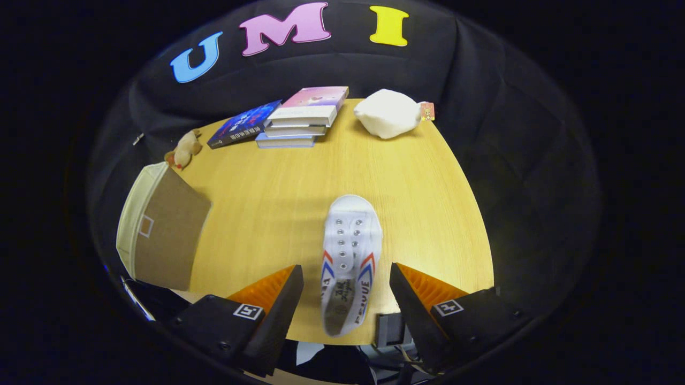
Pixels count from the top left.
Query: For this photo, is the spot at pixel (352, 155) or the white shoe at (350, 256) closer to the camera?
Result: the white shoe at (350, 256)
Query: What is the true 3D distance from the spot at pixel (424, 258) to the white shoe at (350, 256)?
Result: 119mm
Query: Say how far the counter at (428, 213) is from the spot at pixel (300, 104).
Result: 438mm
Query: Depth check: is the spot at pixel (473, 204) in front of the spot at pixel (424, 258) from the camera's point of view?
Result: no
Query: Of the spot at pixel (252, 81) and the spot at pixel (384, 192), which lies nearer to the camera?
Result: the spot at pixel (384, 192)
